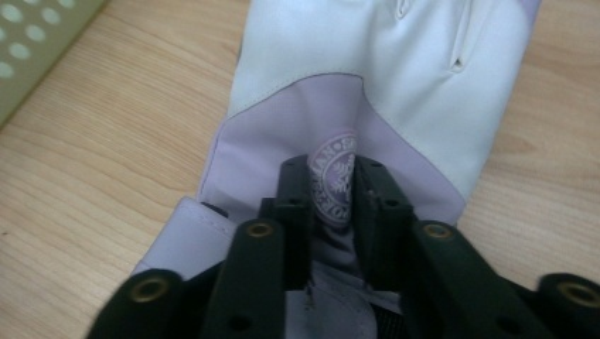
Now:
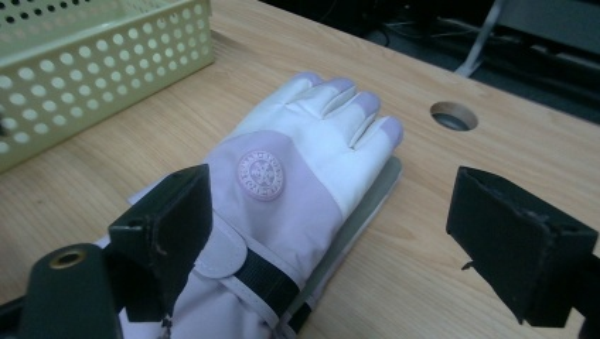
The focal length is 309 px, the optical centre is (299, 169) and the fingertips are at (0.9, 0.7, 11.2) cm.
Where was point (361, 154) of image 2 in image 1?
[476, 71]
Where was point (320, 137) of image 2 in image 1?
[399, 59]
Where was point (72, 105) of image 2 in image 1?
out of view
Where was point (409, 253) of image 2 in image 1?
[532, 173]
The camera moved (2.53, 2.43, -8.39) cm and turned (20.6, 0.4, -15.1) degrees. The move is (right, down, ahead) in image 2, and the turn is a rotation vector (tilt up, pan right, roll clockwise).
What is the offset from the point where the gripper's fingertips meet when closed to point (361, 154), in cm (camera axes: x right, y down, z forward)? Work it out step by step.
Match in image 1: (476, 71)
Lens distortion: small
Corrected for the turn = (476, 71) rotated by (-20.6, -0.4, 15.1) degrees = (474, 232)
Disparity in x = 474 - 361 = 113 px
Pixels from centre = 474 - 299 = 175 px
Depth = (focal length × move right - pixels from centre × move ahead) / disparity = (309 × 2.53 - 175 × (-8.39)) / 113 = (781.77 - (-1468.25)) / 113 = 2250.02 / 113 = 19.9 cm
Right of the camera = (x - centre x) × depth / focal length = (361 - 299) × 19.9 / 309 = 4.0 cm
Down from the camera = (y - centre y) × depth / focal length = (154 - 169) × 19.9 / 309 = -1.0 cm
Offset = (right, down, depth) - fingertips = (4.0, -1.0, 19.9) - (0.9, 0.7, 11.2) = (3.1, -1.7, 8.7) cm
Between the fingers? no
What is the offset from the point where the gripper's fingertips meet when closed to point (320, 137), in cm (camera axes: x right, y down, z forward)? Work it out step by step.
Match in image 1: (399, 59)
Lens distortion: small
Corrected for the turn = (399, 59) rotated by (-20.6, -0.4, 15.1) degrees = (402, 201)
Disparity in x = 402 - 320 = 82 px
Pixels from centre = 402 - 299 = 103 px
Depth = (focal length × move right - pixels from centre × move ahead) / disparity = (309 × 2.53 - 103 × (-8.39)) / 82 = (781.77 - (-864.17)) / 82 = 1645.94 / 82 = 20.1 cm
Right of the camera = (x - centre x) × depth / focal length = (320 - 299) × 20.1 / 309 = 1.4 cm
Down from the camera = (y - centre y) × depth / focal length = (137 - 169) × 20.1 / 309 = -2.1 cm
Offset = (right, down, depth) - fingertips = (1.4, -2.1, 20.1) - (0.9, 0.7, 11.2) = (0.5, -2.8, 8.9) cm
Between the fingers? no
